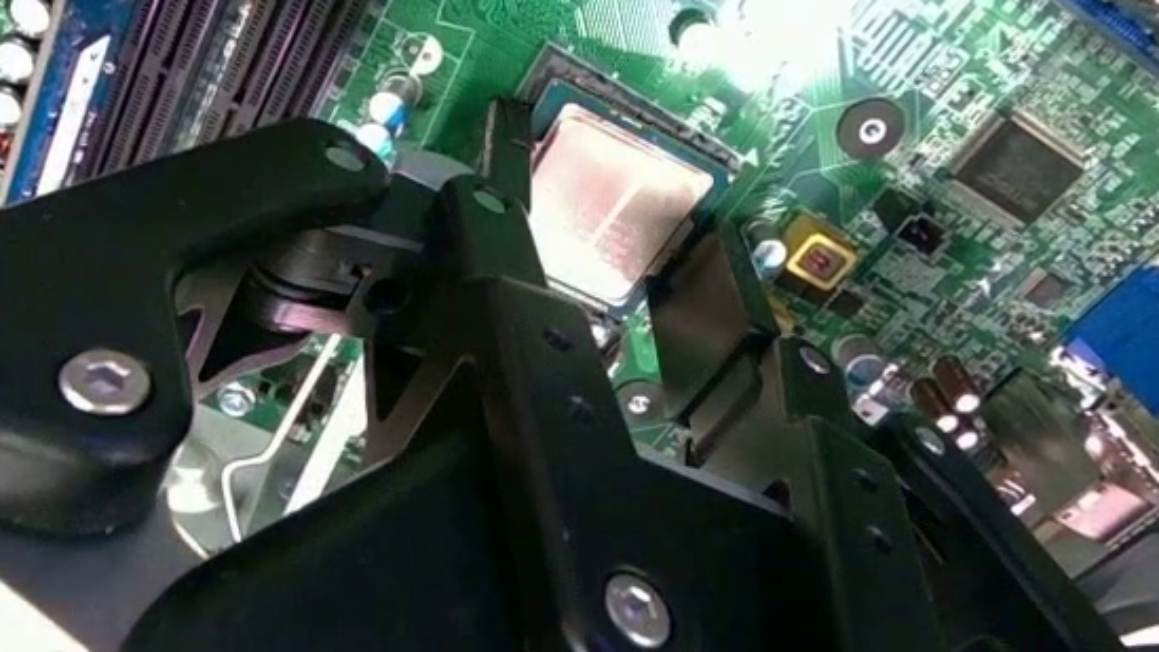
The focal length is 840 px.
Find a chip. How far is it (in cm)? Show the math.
Pixel: (1016, 167)
Endpoints: (991, 205), (1046, 133)
Size in the image = √((1046 − 991)² + (205 − 133)²) = 91 px
Physical size ≈ 1.6 cm
Distance = focal length × physical size ÷ size in the image = 840 × 1.6 ÷ 91 = 14.8 cm
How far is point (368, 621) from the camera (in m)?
0.061
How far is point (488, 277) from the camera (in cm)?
9.6
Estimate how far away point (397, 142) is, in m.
0.152
